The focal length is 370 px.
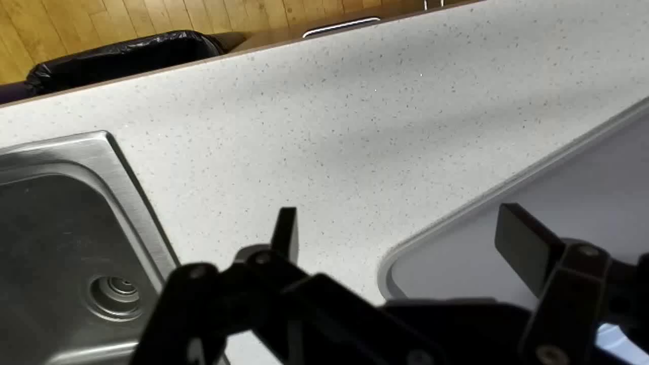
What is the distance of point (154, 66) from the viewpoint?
2.610 feet

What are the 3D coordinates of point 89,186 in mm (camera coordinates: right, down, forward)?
(-268, 4, 420)

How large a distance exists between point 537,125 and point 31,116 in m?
0.525

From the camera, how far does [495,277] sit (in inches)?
19.15

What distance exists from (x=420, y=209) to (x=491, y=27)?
20.3 centimetres

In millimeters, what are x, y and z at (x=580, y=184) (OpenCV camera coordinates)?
(290, 2, 427)

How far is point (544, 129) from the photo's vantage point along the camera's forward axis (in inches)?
15.60

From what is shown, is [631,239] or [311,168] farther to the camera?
[631,239]

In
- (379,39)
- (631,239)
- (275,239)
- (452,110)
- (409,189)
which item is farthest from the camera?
(631,239)

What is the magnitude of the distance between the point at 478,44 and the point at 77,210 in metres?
0.544

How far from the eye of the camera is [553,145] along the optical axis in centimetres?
40.5

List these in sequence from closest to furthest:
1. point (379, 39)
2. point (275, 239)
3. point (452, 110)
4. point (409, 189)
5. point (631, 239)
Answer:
point (275, 239)
point (379, 39)
point (452, 110)
point (409, 189)
point (631, 239)

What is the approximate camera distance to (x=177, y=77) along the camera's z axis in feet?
1.197

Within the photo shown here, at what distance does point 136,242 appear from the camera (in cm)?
45.2

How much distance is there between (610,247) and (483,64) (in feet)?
0.991

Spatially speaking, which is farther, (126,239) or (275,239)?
(126,239)

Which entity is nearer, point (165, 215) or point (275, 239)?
point (275, 239)

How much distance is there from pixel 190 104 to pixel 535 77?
34.6 cm

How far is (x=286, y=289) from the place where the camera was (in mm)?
96

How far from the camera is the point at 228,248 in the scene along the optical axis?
46.0cm

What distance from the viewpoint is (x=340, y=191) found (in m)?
0.426

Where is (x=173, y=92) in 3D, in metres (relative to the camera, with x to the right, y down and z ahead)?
(-0.154, -0.090, 0.371)

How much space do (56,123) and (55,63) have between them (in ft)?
1.686
